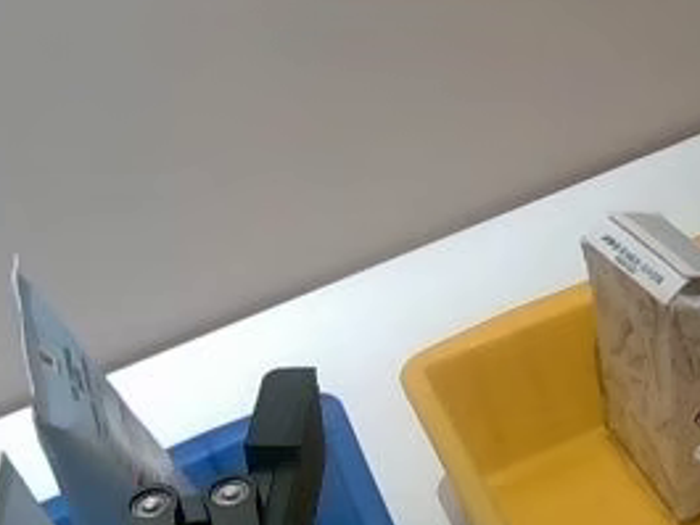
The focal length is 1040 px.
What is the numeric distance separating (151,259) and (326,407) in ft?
0.688

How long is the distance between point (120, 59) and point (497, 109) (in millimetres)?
217

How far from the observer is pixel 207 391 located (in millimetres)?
554

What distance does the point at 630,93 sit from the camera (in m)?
0.644

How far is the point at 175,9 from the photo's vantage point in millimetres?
533

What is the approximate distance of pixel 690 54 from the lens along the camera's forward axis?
25.38 inches

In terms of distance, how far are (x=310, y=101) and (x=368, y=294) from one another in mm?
113

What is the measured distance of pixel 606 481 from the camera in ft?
1.404

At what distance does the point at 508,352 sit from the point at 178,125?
0.232 m

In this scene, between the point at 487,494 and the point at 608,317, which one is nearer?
the point at 487,494

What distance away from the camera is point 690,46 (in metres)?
0.641

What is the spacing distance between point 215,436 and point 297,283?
23.0cm

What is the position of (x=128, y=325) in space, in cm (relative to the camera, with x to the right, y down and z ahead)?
(-12.2, 3.6, 60.7)

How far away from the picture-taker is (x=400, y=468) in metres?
0.470

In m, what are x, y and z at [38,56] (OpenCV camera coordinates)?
(-0.146, -0.098, 0.524)

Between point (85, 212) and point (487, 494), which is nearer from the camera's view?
point (487, 494)

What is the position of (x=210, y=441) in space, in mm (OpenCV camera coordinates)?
(-51, 68, 402)

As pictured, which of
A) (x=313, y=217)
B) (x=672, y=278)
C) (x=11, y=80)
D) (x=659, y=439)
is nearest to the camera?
(x=672, y=278)

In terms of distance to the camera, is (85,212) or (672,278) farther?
(85,212)

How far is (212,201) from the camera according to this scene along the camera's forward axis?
587 millimetres

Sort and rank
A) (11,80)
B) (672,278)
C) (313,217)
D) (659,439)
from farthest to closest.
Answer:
(313,217), (11,80), (659,439), (672,278)

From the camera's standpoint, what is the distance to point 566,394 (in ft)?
1.448

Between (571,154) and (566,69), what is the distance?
0.058m
